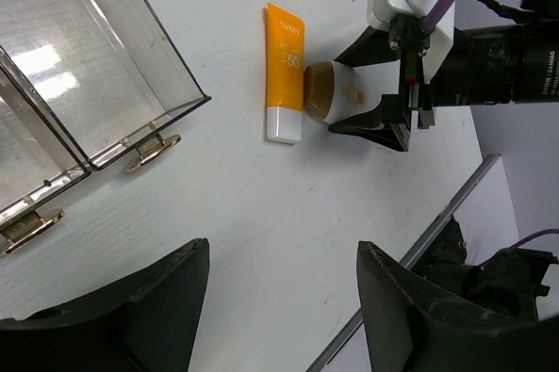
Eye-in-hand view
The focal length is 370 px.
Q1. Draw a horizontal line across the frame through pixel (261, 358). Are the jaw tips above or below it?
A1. above

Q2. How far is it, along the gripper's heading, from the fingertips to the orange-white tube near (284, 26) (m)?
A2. approximately 0.242 m

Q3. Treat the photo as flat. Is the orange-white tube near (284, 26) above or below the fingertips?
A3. above

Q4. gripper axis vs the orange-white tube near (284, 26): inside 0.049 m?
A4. yes

